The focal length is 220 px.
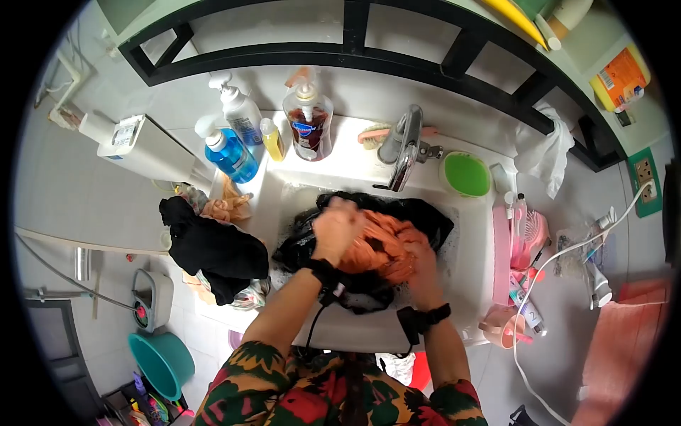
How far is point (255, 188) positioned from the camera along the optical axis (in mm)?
437

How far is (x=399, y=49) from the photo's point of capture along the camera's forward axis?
243 millimetres

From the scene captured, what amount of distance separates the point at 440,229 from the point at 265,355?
48.6cm

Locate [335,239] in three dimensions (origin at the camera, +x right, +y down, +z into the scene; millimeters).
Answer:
(-23, 50, 392)

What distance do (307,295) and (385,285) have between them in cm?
24.0

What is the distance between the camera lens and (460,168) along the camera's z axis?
458 millimetres

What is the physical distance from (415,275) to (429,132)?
318mm

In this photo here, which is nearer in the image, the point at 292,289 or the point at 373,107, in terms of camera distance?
the point at 292,289

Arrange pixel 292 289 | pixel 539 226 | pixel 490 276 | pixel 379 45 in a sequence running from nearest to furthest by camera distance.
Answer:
pixel 379 45 < pixel 292 289 < pixel 539 226 < pixel 490 276

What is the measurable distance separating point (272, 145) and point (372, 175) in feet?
0.738

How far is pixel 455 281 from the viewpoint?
50.6cm

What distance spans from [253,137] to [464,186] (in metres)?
0.497

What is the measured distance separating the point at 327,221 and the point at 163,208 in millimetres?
329

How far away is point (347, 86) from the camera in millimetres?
371

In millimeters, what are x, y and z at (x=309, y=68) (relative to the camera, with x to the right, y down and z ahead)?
(-52, -191, 243)

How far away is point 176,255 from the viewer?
0.277m

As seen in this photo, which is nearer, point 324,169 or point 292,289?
point 292,289

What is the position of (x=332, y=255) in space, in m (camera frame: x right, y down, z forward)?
(-0.028, 0.076, 0.380)

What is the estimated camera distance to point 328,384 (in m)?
0.217

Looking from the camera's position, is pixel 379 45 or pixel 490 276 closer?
pixel 379 45

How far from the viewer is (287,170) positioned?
46.9 cm

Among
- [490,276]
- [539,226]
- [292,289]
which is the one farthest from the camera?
[490,276]

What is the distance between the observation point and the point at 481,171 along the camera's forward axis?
46.1 cm
